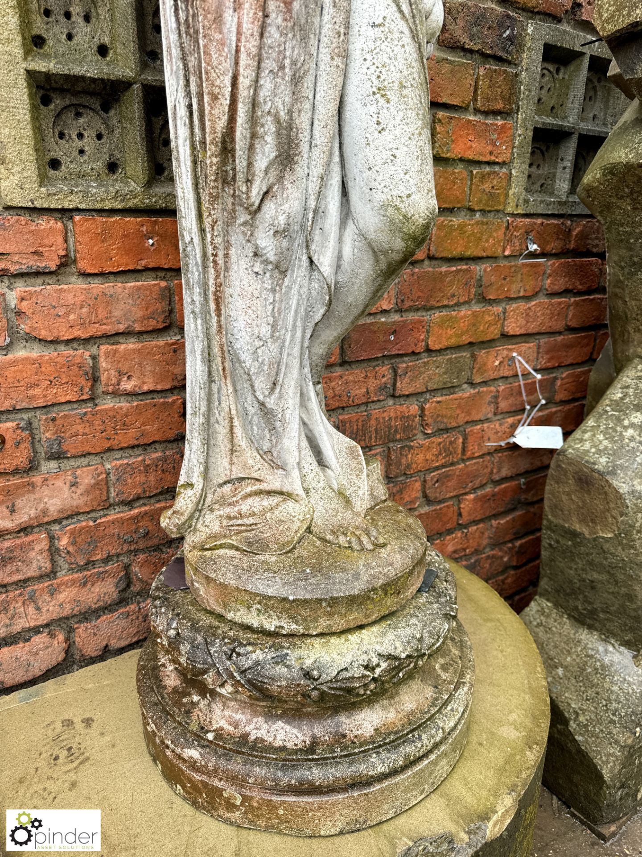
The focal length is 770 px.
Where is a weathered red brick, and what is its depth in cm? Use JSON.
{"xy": [91, 309], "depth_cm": 107.0}
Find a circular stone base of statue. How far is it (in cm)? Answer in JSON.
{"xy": [306, 711], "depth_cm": 89.8}
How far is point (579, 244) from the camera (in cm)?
157.0
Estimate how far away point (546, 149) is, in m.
1.506
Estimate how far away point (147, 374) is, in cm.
113.9
